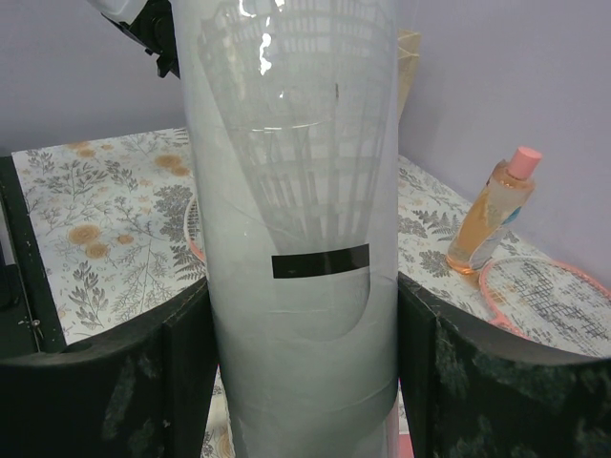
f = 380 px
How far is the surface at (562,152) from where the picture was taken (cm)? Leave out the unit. 59.5
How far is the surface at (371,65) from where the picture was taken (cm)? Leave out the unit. 8.9
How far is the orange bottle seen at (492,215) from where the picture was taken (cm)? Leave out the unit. 50.7
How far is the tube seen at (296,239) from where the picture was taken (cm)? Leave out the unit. 9.1
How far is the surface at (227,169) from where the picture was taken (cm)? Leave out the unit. 9.0
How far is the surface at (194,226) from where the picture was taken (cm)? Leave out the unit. 56.2
